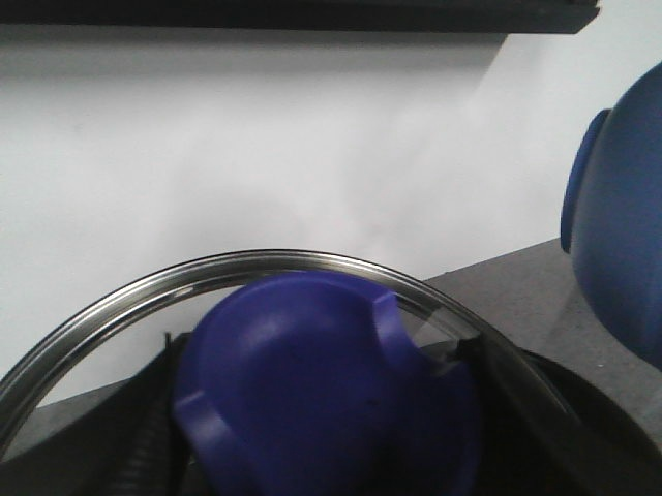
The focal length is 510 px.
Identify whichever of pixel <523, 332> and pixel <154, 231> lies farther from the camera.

pixel <523, 332>

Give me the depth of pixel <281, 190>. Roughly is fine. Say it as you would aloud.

forty-three centimetres

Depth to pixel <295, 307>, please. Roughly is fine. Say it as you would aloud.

eleven centimetres

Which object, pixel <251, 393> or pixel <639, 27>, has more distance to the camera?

pixel <639, 27>

